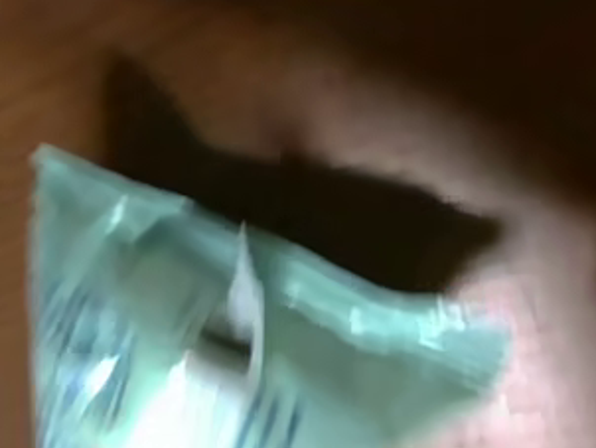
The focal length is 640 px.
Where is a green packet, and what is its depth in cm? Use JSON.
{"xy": [237, 368], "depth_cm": 10.3}
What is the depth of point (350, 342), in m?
0.109
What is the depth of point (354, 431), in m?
0.103
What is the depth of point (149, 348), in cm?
10.7
